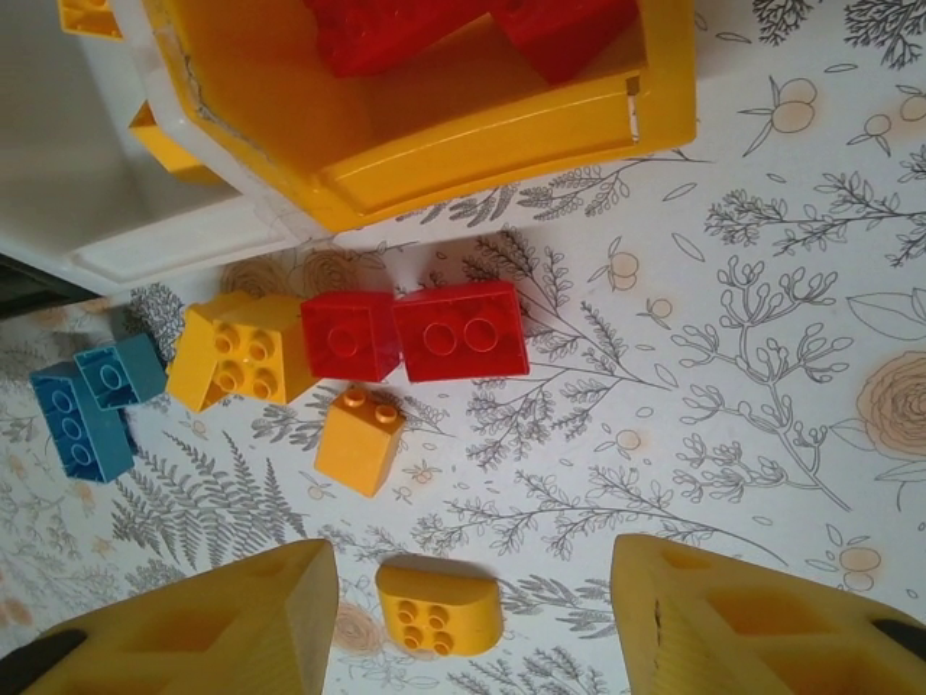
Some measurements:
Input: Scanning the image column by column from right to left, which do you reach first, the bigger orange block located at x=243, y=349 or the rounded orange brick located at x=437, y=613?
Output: the rounded orange brick
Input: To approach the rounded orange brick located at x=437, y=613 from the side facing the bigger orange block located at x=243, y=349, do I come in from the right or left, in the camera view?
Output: left
